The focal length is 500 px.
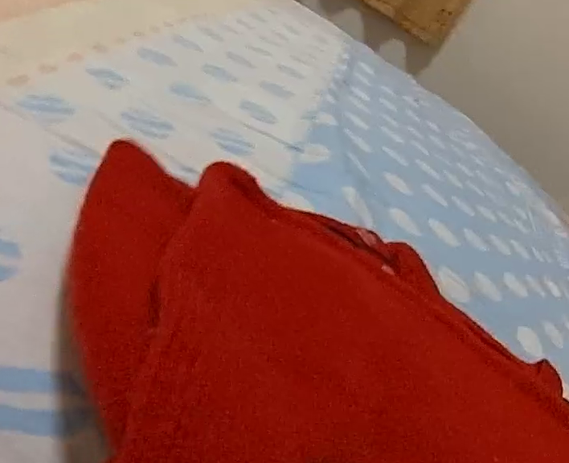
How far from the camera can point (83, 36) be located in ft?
1.041

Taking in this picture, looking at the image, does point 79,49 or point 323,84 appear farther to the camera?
point 323,84

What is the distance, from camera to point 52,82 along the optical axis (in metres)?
0.245

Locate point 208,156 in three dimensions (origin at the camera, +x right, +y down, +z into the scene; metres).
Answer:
(-0.040, -0.042, 0.268)

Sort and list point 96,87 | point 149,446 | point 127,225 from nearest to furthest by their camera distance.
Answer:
point 149,446 < point 127,225 < point 96,87

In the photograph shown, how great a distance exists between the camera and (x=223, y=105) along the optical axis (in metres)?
0.339

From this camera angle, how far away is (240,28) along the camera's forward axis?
563 millimetres

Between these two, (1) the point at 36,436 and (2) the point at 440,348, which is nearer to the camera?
(1) the point at 36,436

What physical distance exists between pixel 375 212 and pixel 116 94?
18.3 cm

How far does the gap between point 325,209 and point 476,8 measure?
2063mm

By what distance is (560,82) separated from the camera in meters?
1.969

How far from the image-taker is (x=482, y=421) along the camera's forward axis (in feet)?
0.615

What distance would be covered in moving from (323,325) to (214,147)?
149mm

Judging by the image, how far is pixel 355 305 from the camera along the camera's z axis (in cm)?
18.9

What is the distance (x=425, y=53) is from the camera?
203.6 cm

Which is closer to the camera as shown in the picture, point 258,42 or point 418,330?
point 418,330

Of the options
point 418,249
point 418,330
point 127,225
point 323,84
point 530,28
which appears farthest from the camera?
point 530,28

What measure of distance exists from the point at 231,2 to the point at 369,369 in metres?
0.653

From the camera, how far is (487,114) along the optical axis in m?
2.112

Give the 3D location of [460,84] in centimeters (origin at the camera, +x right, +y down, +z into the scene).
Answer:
(78.3, -69.9, 207.5)

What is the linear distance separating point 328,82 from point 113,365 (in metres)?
0.473

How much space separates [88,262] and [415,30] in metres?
2.092

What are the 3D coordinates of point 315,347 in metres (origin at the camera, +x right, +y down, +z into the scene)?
(0.010, 0.037, 0.155)
